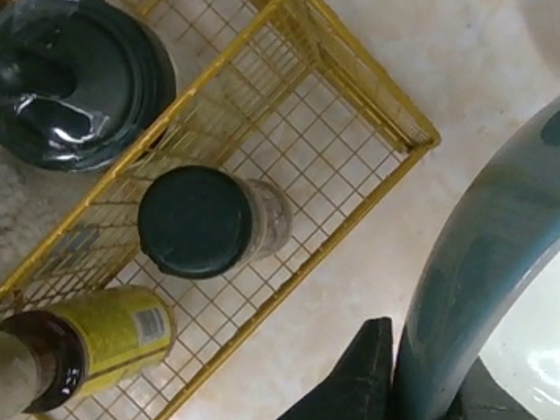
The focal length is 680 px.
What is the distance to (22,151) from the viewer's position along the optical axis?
255 mm

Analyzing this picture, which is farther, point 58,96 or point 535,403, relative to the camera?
point 58,96

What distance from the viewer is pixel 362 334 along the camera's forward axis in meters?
0.133

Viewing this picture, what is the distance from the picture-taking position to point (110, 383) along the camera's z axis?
11.53 inches

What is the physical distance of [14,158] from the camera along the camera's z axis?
10.15 inches

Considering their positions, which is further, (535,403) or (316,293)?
(316,293)

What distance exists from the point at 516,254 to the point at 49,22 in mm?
206

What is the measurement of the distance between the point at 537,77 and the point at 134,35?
0.230 metres

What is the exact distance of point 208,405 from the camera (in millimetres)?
401

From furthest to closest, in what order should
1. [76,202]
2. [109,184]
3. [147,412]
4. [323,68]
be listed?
1. [147,412]
2. [323,68]
3. [76,202]
4. [109,184]

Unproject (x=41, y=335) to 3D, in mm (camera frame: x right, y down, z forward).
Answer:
(-80, 44, 250)

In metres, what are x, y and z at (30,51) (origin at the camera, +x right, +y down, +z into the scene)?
(-0.080, -0.052, 0.247)

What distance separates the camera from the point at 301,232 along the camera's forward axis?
39.2 centimetres

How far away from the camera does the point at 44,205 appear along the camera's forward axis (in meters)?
0.258

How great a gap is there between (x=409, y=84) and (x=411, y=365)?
0.300 meters

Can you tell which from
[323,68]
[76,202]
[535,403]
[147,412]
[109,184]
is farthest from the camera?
[147,412]

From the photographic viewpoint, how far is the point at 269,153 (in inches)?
15.43

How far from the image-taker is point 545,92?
373 millimetres

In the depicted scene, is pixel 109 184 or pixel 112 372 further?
pixel 112 372

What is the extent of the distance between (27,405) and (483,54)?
0.286 metres

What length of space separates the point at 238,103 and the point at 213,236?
0.512 ft

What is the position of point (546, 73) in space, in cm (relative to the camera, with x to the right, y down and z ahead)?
(15.2, -7.9, 37.3)

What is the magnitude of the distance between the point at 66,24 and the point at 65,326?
10.5cm
